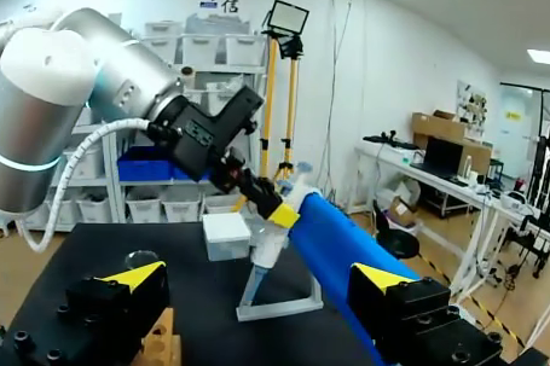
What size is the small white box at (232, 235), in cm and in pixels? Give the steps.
Physical size ≈ 10.2 cm
Edge pixels: (206, 238), (249, 234)
Size in pixels = √((249 - 206)² + (238 - 234)²) = 43 px
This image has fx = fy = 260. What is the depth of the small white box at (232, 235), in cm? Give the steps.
Depth = focal length × physical size / size in pixels = 260 × 10.2 / 43 = 61.7 cm
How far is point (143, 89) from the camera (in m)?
0.23
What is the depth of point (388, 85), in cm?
265.4
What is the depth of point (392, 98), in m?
2.72
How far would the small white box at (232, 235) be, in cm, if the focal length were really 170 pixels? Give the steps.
Depth = focal length × physical size / size in pixels = 170 × 10.2 / 43 = 40.3 cm
